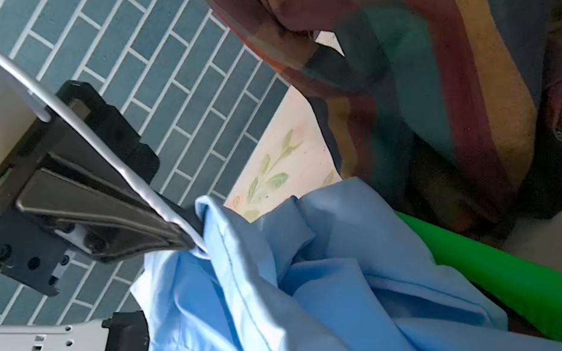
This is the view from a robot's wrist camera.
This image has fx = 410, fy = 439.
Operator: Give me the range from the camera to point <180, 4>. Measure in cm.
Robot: 70.0 centimetres
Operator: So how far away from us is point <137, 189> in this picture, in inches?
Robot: 7.5 inches
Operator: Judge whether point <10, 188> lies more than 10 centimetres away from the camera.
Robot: Yes
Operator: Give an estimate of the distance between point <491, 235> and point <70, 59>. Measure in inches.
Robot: 24.7 inches
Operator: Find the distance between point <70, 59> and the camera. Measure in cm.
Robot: 64.5 centimetres
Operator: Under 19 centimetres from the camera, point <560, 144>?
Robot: No
